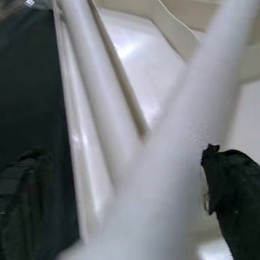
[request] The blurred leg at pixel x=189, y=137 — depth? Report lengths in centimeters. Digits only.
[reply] 12.9
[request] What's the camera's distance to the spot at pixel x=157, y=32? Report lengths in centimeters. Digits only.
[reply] 29.9
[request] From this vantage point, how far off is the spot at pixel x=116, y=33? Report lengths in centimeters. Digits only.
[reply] 31.4
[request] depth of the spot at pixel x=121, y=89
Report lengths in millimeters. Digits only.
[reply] 227
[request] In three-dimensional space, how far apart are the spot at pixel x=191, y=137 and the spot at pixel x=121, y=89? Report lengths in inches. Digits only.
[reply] 4.4
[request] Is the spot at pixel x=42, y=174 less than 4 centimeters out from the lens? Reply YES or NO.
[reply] NO
